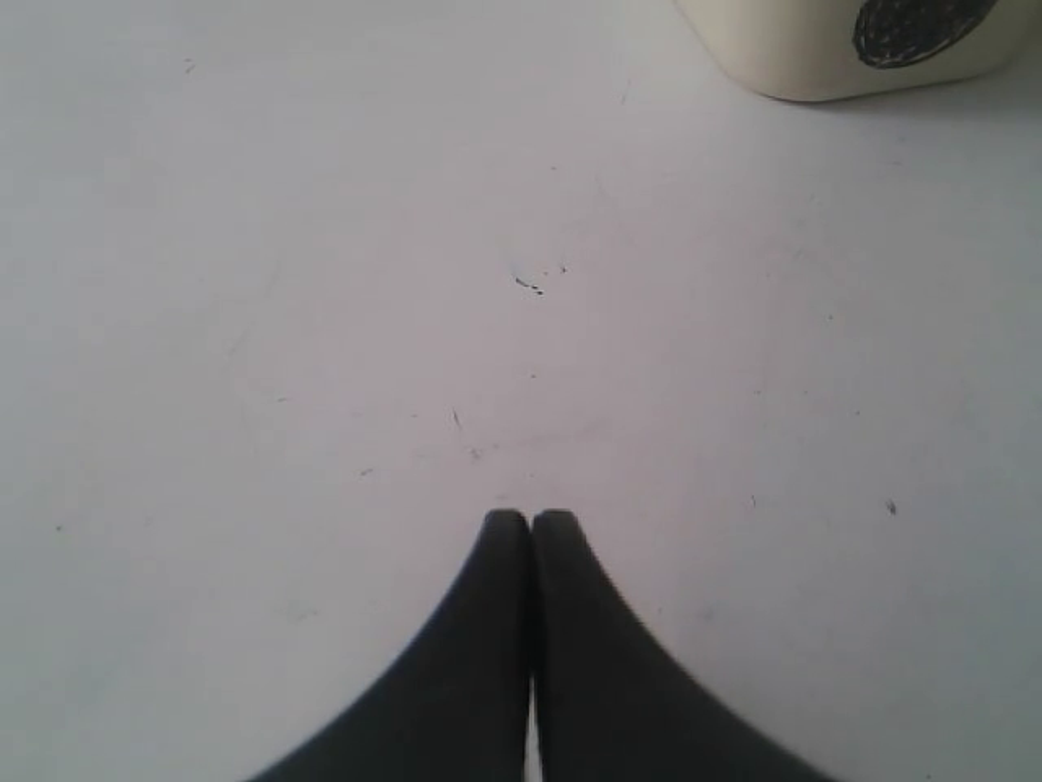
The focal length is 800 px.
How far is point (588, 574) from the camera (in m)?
0.095
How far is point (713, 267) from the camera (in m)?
0.318
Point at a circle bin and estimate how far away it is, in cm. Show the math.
Location: (814, 49)
Opposite edges: (709, 51), (1015, 51)
Size in pixels = 1015 − 709 = 306 px
Actual size ≈ 14.6 cm
Depth = focal length × actual size / size in pixels = 800 × 14.6 / 306 = 38.2 cm
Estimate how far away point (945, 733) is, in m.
0.197
